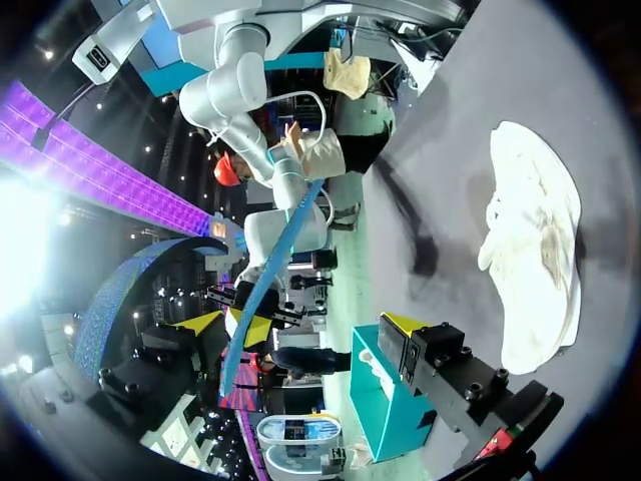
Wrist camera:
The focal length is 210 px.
Is the distance from the camera to pixel (135, 303) greater than the distance to pixel (474, 116)?
Answer:
yes
How far into the scene is pixel (399, 299), counting from the camera? [centimetres]
Answer:
roughly 62.1 cm
Distance of pixel (207, 334) from the lens? [centimetres]
Answer:
roughly 7.9 cm
